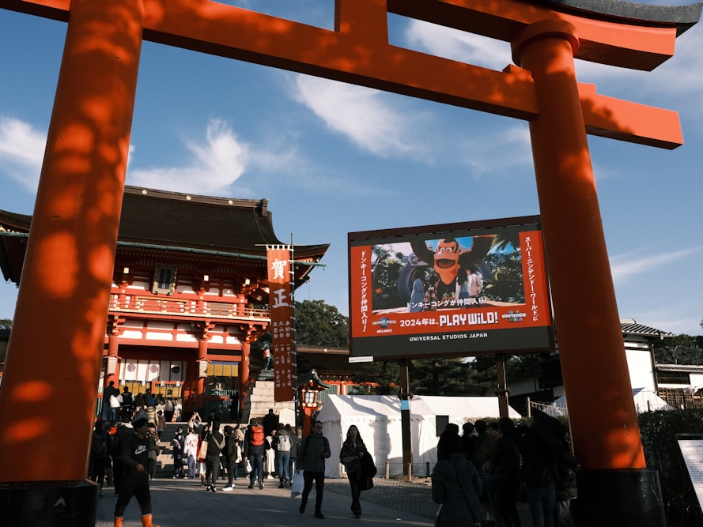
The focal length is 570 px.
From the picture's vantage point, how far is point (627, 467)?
465 cm

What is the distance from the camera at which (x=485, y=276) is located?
16947mm

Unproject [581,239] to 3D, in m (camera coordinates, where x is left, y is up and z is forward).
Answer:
(-2.10, 0.22, 5.20)

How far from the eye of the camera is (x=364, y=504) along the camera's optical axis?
10.5 m

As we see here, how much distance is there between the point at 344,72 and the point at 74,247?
8.97 feet

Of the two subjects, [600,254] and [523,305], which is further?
[523,305]

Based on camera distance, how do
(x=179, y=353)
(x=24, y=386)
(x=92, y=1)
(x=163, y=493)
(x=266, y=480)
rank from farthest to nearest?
(x=179, y=353) > (x=266, y=480) > (x=163, y=493) > (x=92, y=1) > (x=24, y=386)

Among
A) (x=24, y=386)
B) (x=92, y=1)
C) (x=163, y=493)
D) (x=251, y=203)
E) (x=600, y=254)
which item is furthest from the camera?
(x=251, y=203)

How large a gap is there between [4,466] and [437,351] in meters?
14.0

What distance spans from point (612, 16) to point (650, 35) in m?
0.51

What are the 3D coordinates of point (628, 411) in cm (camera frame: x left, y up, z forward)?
(-234, -125, 482)

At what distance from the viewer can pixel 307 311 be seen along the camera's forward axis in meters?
61.5

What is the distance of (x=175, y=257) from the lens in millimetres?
25248

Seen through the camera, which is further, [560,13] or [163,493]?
[163,493]

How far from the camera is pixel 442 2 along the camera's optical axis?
5.57 meters

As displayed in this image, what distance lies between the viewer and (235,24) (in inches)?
189

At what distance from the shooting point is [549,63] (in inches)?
227

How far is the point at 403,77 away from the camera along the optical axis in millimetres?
5214

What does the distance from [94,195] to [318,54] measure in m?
2.29

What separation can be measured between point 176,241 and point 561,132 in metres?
22.4

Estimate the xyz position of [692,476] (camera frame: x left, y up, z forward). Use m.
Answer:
(-3.40, -2.13, 5.69)

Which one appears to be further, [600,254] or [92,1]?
[600,254]

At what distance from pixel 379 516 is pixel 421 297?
8878 mm
